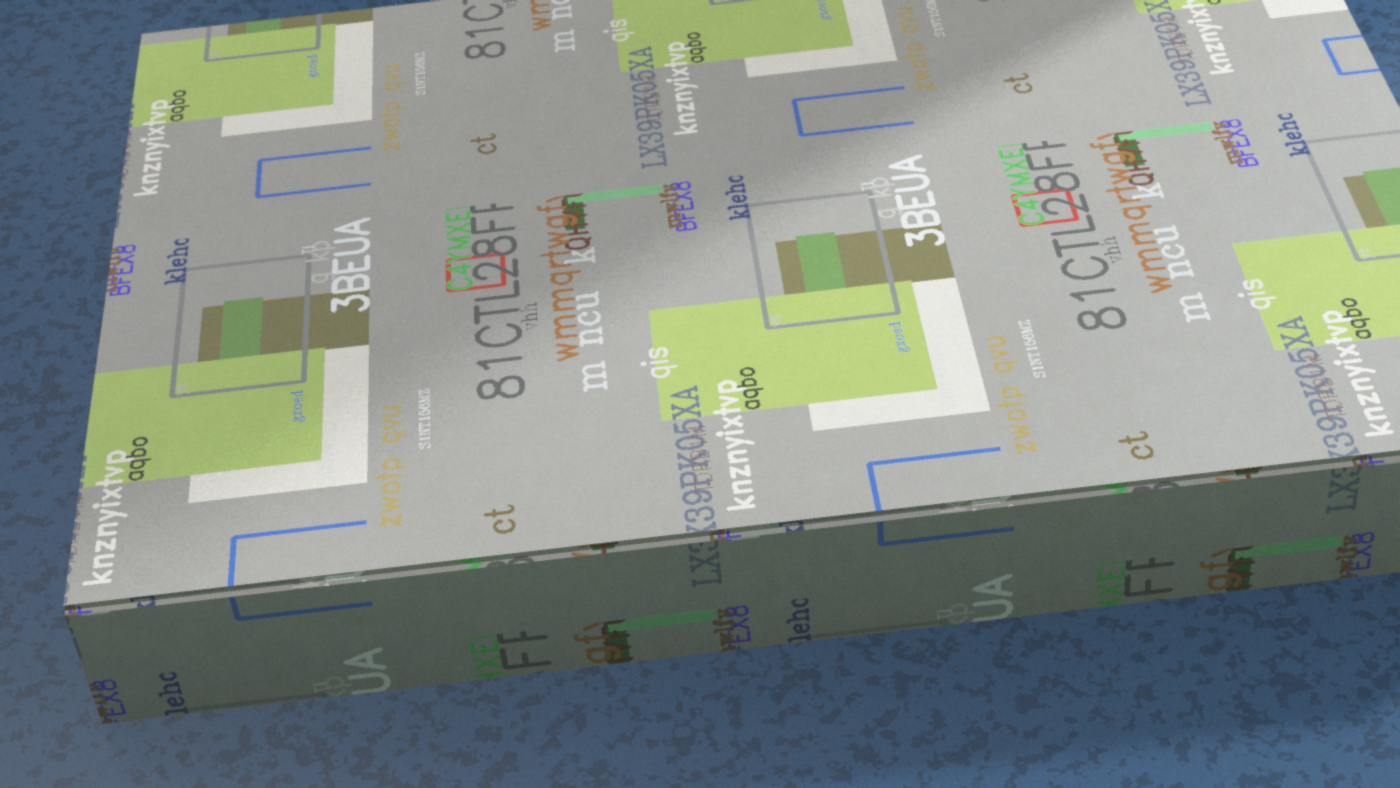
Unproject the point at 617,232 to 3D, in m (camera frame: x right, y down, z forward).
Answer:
(-0.012, -0.024, 0.379)

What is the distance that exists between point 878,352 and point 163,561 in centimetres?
10.2

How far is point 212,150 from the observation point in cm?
40.3

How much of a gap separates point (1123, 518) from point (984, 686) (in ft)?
0.096

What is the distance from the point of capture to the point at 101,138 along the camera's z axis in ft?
1.468

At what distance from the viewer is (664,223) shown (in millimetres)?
380

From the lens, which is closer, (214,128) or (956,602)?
(956,602)

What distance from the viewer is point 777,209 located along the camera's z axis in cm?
38.1

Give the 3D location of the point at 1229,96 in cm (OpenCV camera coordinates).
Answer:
(8.3, -4.7, 39.4)

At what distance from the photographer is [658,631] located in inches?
13.43

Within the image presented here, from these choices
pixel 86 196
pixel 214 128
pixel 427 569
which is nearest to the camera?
pixel 427 569

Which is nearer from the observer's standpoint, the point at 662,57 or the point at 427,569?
the point at 427,569

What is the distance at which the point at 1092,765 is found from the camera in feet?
1.067

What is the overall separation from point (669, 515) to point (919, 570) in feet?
0.114

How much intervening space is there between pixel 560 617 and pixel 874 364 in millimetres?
57

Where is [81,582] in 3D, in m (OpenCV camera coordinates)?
(-0.082, 0.025, 0.332)

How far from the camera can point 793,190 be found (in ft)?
1.260

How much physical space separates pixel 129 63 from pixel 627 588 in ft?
0.601

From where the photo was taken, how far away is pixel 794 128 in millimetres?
396

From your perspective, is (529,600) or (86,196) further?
(86,196)

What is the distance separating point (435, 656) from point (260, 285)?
0.070 metres

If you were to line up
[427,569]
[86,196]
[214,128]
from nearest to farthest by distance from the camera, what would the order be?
[427,569], [214,128], [86,196]

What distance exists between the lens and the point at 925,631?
345 millimetres
